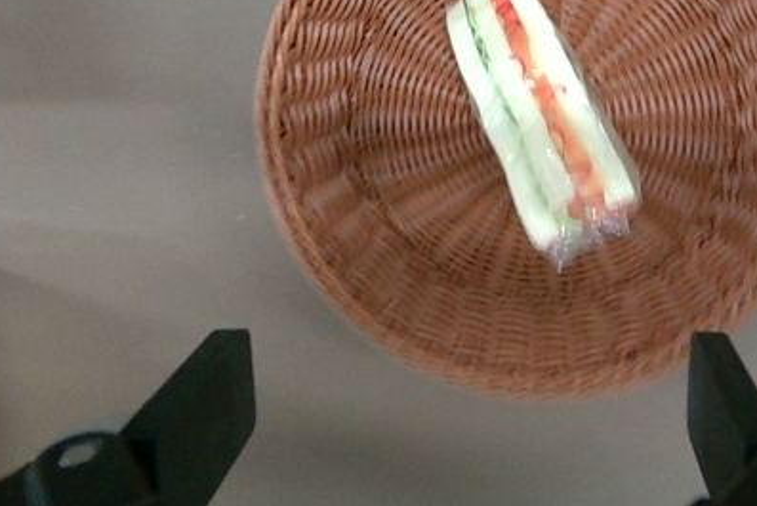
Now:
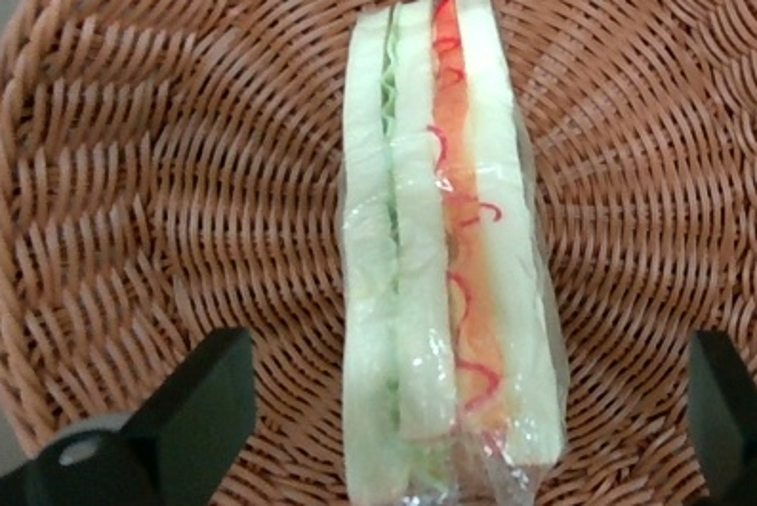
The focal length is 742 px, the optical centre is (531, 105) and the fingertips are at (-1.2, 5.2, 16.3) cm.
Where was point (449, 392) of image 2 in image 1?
[566, 179]
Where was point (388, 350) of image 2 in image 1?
[529, 173]
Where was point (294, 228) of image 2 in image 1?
[450, 152]
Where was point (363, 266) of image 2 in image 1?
[502, 138]
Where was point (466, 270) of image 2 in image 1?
[557, 122]
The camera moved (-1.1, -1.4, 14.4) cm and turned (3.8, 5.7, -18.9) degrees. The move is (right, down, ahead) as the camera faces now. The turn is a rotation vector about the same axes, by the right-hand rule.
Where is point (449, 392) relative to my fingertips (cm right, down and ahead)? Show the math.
Match in image 1: (566, 179)
Lens distortion: small
With the camera's turn undone = (566, 179) rotated by (-3.8, -5.7, 18.9) degrees = (459, 224)
Shift in y = 224 - 392 = -168 px
Pixels from centre = 224 - 105 = 119 px
Depth = (focal length * move down - pixels from centre * move ahead) / shift = (742 * (-1.4) - 119 * 14.4) / (-168) = (-1038.8 - 1713.6) / (-168) = -2752.4 / (-168) = 16.4 cm
Right of the camera = (x - centre x) * depth / focal length = (449 - 531) * 16.4 / 742 = -1.8 cm
Down from the camera = (y - centre y) * depth / focal length = (392 - 105) * 16.4 / 742 = 6.3 cm
Offset = (right, down, depth) - fingertips = (-1.8, 6.3, 16.4) - (-1.2, 5.2, 16.3) = (-0.6, 1.1, 0.1) cm
Is that point where the fingertips would close? maybe
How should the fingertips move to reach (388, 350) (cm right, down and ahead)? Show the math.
Match in image 1: (529, 173)
Lens distortion: small
With the camera's turn undone = (529, 173) rotated by (-3.8, -5.7, 18.9) degrees = (425, 206)
Shift in y = 206 - 350 = -144 px
Pixels from centre = 206 - 105 = 101 px
Depth = (focal length * move down - pixels from centre * move ahead) / shift = (742 * (-1.4) - 101 * 14.4) / (-144) = (-1038.8 - 1454.4) / (-144) = -2493.2 / (-144) = 17.3 cm
Right of the camera = (x - centre x) * depth / focal length = (388 - 531) * 17.3 / 742 = -3.3 cm
Down from the camera = (y - centre y) * depth / focal length = (350 - 105) * 17.3 / 742 = 5.7 cm
Offset = (right, down, depth) - fingertips = (-3.3, 5.7, 17.3) - (-1.2, 5.2, 16.3) = (-2.1, 0.5, 1.0) cm
Is that point where the fingertips would close? maybe
